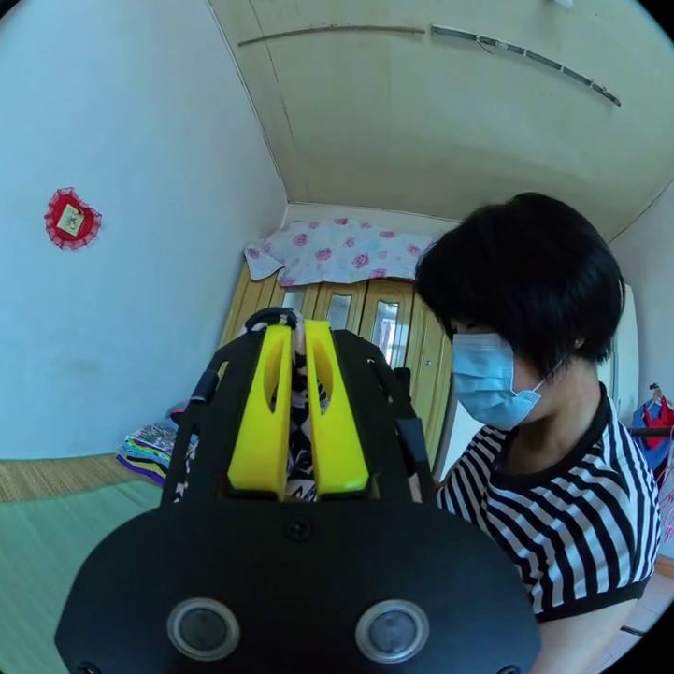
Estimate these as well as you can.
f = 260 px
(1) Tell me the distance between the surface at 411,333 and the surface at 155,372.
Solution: approx. 209.6 cm
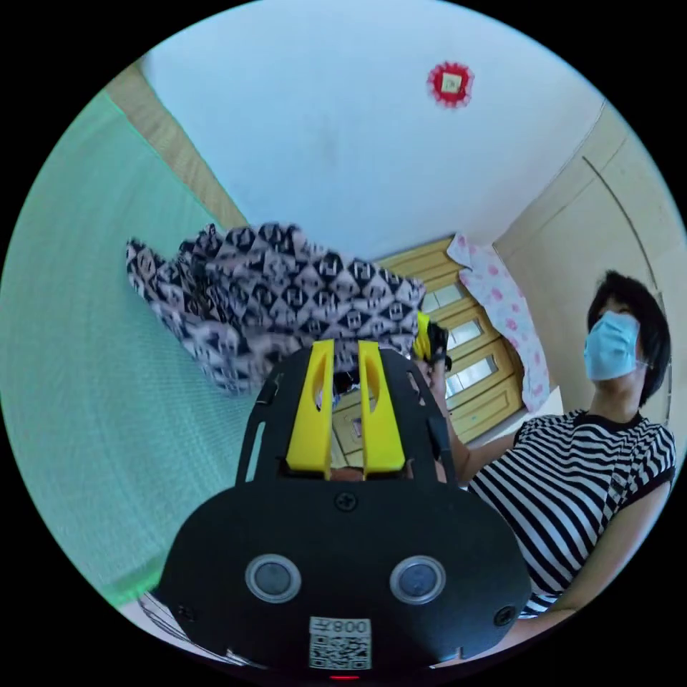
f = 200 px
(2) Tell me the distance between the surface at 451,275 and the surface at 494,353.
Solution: approx. 96.6 cm
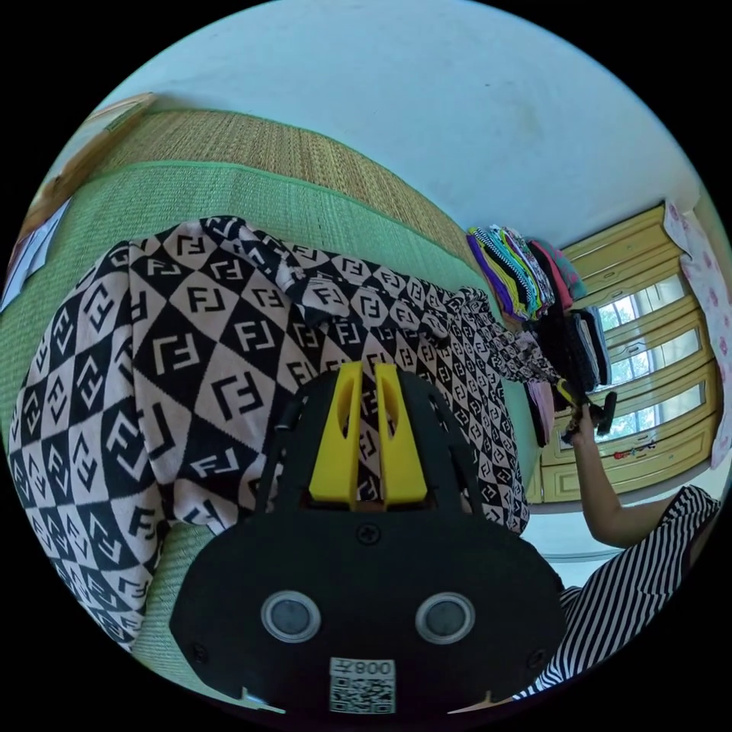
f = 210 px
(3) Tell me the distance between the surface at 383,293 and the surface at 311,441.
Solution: approx. 22.6 cm
